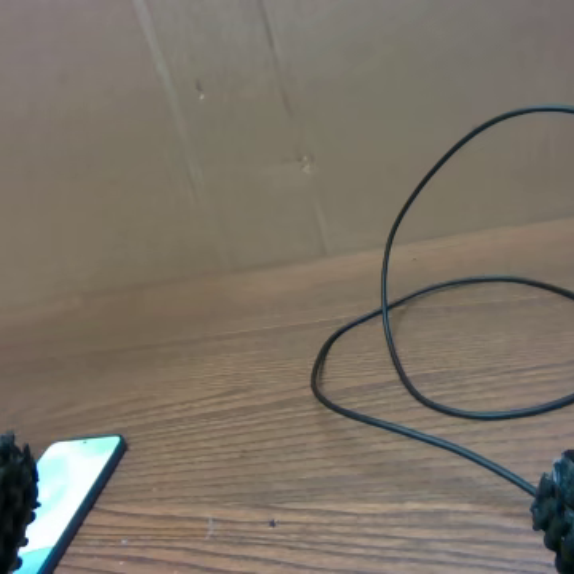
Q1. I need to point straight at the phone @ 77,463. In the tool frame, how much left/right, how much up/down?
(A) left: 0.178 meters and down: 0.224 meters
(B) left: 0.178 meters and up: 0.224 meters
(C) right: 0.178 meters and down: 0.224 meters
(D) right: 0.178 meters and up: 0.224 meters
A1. A

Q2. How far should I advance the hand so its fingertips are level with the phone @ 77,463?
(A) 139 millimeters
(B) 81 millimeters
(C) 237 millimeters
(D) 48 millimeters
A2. C

